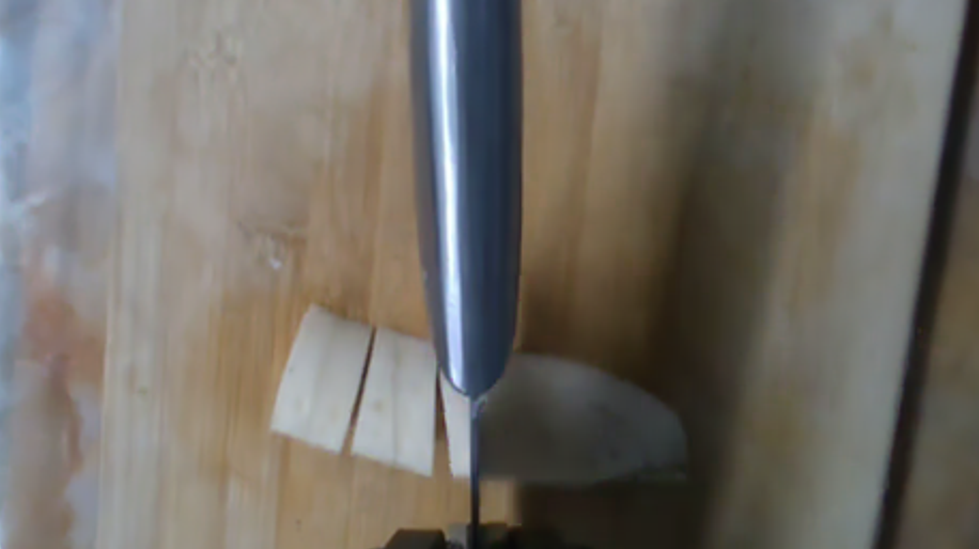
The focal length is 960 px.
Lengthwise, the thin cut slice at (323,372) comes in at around 37 mm.
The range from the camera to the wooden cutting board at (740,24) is 268 mm.
